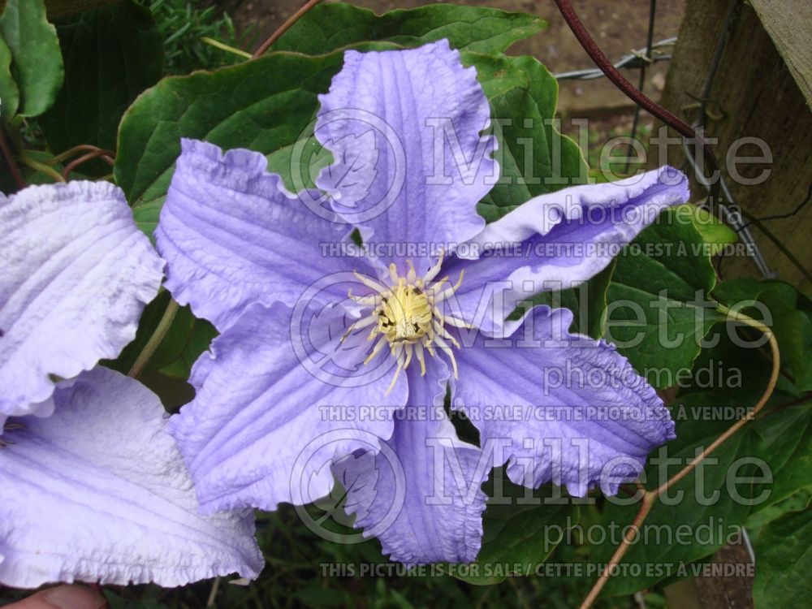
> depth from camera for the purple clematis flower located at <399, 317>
About 293 mm.
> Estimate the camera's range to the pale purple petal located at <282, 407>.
About 285 mm.
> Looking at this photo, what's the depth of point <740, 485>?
About 376 mm.
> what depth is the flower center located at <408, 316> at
About 293 mm.
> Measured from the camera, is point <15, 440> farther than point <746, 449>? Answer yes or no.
No.
